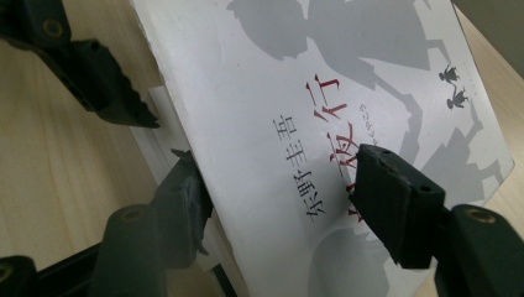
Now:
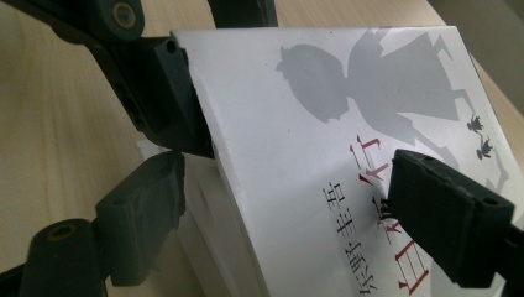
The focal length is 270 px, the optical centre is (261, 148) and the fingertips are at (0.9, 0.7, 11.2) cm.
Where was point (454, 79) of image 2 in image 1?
[430, 29]
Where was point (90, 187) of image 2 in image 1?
[89, 165]
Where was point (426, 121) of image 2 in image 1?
[391, 69]
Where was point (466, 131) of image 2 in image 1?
[437, 81]
